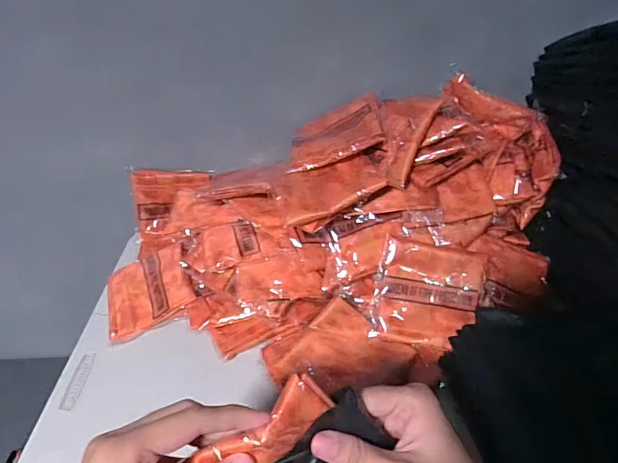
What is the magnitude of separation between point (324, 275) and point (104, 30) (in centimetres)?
89.0

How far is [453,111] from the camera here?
0.548m

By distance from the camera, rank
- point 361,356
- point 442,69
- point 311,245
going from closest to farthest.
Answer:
point 361,356
point 311,245
point 442,69

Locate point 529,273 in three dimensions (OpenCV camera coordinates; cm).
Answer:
(28.7, 5.5, 56.7)

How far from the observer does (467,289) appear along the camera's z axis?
0.531m

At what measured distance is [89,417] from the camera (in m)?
0.491

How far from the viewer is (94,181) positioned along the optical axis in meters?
1.154

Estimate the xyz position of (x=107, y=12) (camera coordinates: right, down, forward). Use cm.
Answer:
(-47.8, -52.0, 103.3)

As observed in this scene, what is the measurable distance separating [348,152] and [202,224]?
0.229 m

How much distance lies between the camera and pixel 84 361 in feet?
1.792

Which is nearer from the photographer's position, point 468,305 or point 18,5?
point 468,305

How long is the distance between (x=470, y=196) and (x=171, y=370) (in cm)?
43.1

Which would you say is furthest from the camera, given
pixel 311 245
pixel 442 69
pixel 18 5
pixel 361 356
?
pixel 18 5

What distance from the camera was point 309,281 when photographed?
0.555 m

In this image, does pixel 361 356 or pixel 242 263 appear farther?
pixel 242 263

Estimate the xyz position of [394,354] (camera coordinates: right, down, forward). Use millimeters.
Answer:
(101, 144, 511)

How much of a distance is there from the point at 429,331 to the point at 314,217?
0.637 feet

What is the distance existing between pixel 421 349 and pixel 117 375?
370 millimetres

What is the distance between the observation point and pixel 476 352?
0.474 m

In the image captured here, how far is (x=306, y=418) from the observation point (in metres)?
0.271

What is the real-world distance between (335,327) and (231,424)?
286 millimetres

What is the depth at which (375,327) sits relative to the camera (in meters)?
0.527

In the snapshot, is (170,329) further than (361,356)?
Yes
